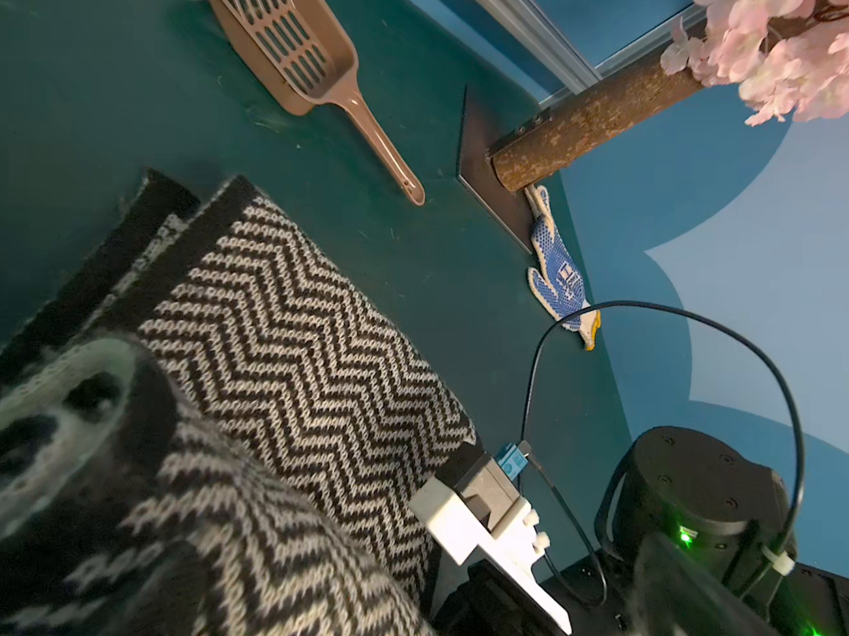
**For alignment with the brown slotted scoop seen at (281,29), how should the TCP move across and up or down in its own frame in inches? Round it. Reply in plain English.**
Centering the claw on the brown slotted scoop seen at (281,29) means moving it 3 inches left and 4 inches up.

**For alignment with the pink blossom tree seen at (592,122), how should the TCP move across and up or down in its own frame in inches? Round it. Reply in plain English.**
Centering the claw on the pink blossom tree seen at (592,122) means moving it 6 inches right and 1 inch up.

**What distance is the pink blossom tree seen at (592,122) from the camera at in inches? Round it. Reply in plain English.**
The depth of the pink blossom tree seen at (592,122) is 16 inches.

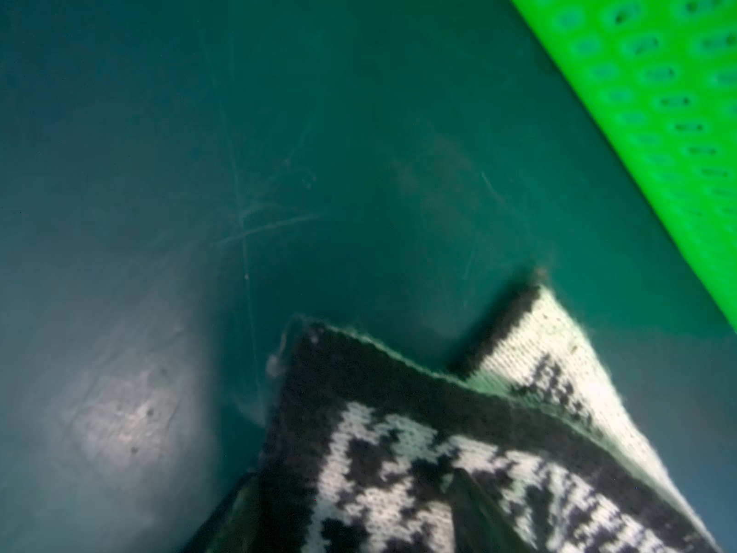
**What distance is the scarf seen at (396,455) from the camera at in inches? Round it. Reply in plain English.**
The depth of the scarf seen at (396,455) is 4 inches.

